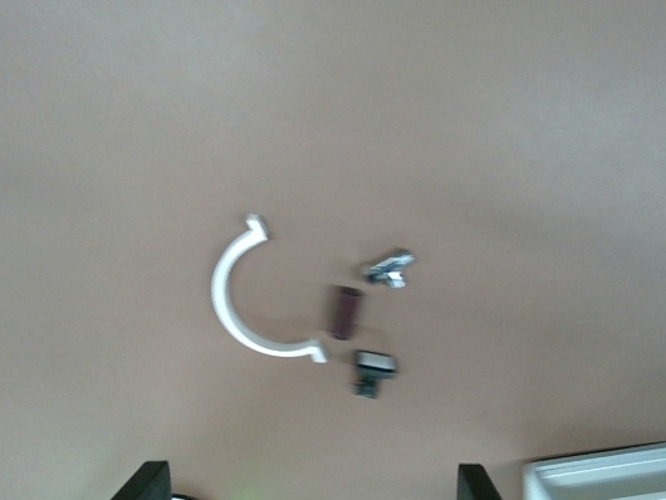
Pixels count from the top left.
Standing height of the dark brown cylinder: 2.3 centimeters
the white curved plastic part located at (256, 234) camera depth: 56.1 centimeters
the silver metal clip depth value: 58.4 centimeters
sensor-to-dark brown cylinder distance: 59.3 centimeters
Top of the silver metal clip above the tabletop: 1.6 centimeters
